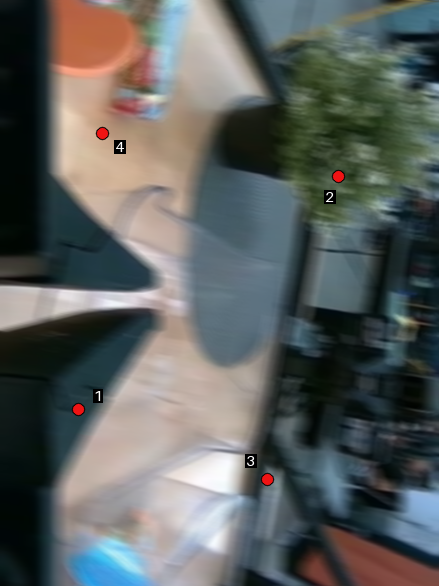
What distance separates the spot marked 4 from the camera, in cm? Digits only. 30.2
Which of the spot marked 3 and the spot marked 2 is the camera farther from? spot marked 3
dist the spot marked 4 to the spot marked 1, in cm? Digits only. 28.4
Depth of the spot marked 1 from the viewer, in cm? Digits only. 6.5
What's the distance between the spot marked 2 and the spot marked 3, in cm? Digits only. 63.6
